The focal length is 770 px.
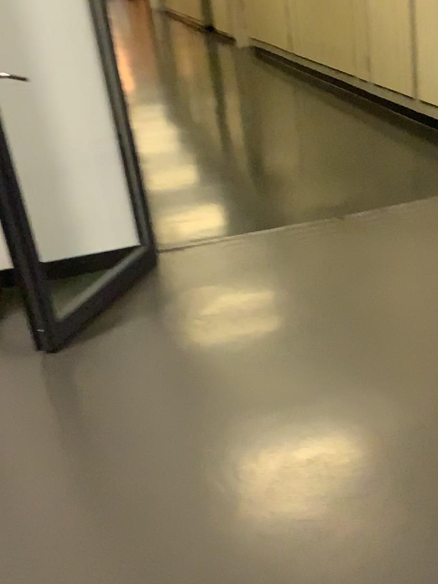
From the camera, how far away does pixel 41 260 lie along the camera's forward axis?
12.3ft

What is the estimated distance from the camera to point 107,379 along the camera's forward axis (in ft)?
9.24

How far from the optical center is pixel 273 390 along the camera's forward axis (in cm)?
256

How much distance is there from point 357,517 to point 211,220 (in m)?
2.64

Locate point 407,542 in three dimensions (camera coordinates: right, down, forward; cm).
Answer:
(45, 60, 181)

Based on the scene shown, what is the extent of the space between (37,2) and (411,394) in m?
2.33

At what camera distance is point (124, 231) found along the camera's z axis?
150 inches

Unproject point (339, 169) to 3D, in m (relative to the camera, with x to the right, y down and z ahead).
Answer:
(0.69, -0.71, 4.40)

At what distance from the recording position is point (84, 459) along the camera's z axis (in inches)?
92.6

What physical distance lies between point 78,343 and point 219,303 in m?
0.61

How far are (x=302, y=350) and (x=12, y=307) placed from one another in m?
1.40

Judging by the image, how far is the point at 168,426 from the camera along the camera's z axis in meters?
2.45

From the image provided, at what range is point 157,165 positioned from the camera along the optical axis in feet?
16.5

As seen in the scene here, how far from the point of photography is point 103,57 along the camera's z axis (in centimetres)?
353

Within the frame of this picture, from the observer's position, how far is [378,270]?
338cm

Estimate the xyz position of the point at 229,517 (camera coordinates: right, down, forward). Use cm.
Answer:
(3, 59, 200)
